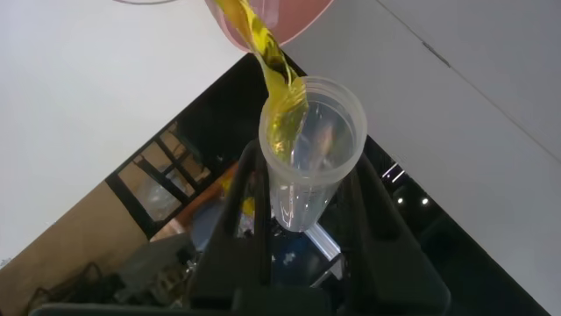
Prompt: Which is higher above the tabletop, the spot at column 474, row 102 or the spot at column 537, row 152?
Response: The spot at column 537, row 152 is higher.

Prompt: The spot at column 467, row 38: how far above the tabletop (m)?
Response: Its height is 0.181 metres.

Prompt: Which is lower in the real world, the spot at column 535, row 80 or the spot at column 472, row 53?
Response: It's the spot at column 472, row 53.

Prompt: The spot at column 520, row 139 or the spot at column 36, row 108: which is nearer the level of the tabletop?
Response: It's the spot at column 36, row 108.

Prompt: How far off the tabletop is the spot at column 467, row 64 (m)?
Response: Its height is 0.203 metres.

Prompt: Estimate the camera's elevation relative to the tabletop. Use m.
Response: It's 0.181 metres up.

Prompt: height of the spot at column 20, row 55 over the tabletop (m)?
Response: It's 0.000 metres up.

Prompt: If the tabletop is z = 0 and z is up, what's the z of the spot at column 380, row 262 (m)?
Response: Its height is 0.207 metres.

